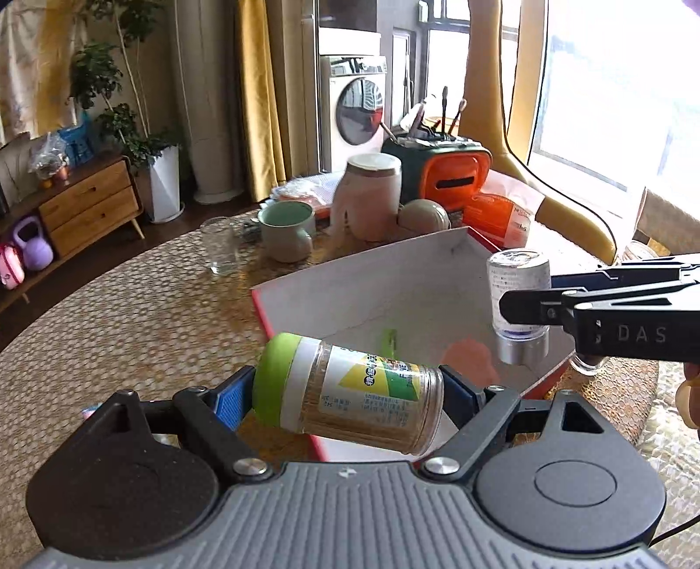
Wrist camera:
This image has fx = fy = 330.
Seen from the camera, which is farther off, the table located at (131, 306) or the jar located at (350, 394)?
table

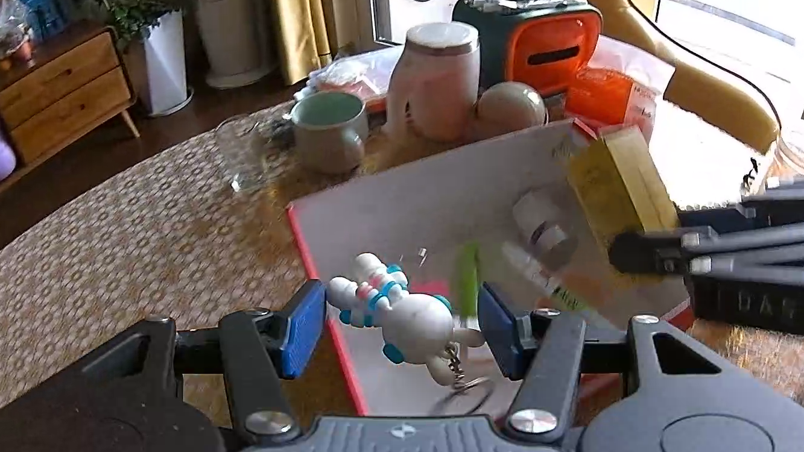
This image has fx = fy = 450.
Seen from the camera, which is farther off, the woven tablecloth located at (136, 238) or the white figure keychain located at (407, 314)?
woven tablecloth

